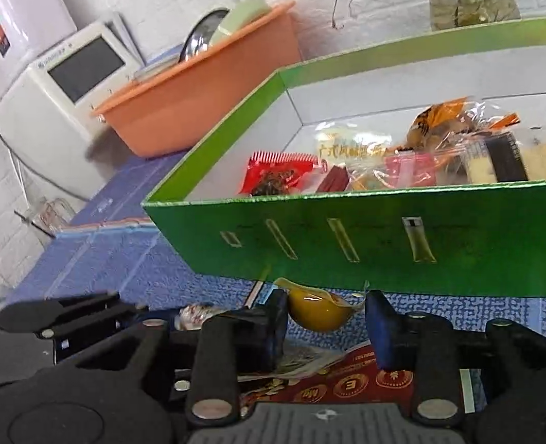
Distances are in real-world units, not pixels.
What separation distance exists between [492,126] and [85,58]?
2.525ft

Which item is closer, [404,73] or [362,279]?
[362,279]

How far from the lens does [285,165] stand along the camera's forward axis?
0.317 metres

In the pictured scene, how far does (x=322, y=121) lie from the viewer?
0.385 metres

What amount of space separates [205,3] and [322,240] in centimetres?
62.1

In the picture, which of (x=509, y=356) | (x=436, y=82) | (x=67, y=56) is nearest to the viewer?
(x=509, y=356)

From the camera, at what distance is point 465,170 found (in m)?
0.184

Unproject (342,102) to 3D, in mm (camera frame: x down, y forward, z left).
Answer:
(-116, 356, -66)

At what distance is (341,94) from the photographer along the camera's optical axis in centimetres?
35.1

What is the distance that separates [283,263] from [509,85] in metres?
0.235

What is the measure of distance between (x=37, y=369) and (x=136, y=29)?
783 millimetres

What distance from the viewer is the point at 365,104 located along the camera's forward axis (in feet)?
1.133

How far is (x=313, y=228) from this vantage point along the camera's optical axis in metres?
0.179

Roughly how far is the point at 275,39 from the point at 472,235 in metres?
0.426

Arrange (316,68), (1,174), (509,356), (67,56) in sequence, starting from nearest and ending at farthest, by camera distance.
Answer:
(509,356) < (316,68) < (67,56) < (1,174)

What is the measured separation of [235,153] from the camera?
0.327 meters

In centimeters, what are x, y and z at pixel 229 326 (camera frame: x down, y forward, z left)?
(2.6, 9.2, 1.1)

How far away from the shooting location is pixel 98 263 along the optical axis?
1.307ft

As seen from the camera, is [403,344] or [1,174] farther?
[1,174]

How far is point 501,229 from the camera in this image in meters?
0.126

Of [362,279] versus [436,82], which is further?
[436,82]

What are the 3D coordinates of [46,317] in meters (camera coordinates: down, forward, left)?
(0.055, 0.189, 0.132)

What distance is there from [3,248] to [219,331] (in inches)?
45.59
